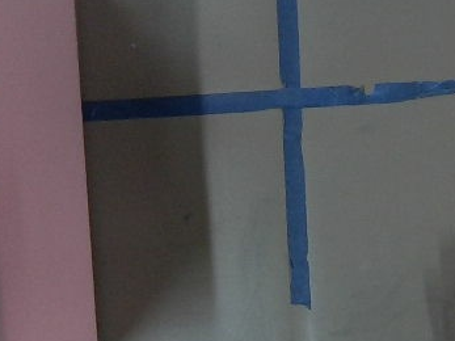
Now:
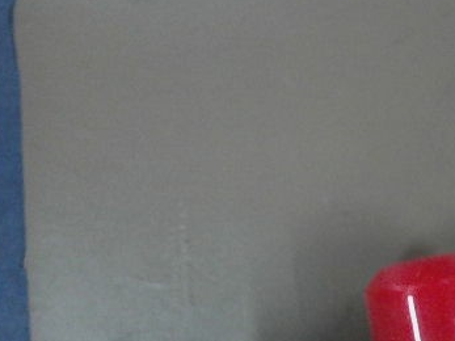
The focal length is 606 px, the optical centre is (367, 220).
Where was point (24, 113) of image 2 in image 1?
[307, 185]
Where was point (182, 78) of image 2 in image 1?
[385, 167]
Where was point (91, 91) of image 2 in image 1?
[340, 174]
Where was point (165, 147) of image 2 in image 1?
[377, 201]
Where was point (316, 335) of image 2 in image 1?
[451, 290]
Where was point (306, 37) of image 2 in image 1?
[445, 146]
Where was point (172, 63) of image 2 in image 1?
[380, 160]
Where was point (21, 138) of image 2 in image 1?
[306, 197]
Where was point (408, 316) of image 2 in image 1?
out of view
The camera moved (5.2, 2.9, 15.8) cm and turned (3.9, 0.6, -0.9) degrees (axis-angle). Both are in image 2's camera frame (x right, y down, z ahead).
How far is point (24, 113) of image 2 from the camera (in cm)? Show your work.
Match in image 1: (307, 185)
Lens distortion: small
Corrected for the turn = (307, 185) rotated by (-3.9, -0.6, 0.9) degrees = (301, 225)
Shift in x = 301 - 24 = 277 px
Pixels from centre = 301 - 367 = -66 px
Depth = (focal length * move right - pixels from centre * move ahead) / shift = (606 * 5.2 - (-66) * 15.8) / 277 = (3151.2 - (-1042.8)) / 277 = 4194 / 277 = 15.1 cm
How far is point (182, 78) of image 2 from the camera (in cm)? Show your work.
Match in image 1: (385, 167)
Lens distortion: small
Corrected for the turn = (385, 167) rotated by (-3.9, -0.6, 0.9) degrees = (379, 209)
Shift in x = 379 - 182 = 197 px
Pixels from centre = 379 - 367 = 12 px
Depth = (focal length * move right - pixels from centre * move ahead) / shift = (606 * 5.2 - 12 * 15.8) / 197 = (3151.2 - 189.6) / 197 = 2961.6 / 197 = 15.0 cm
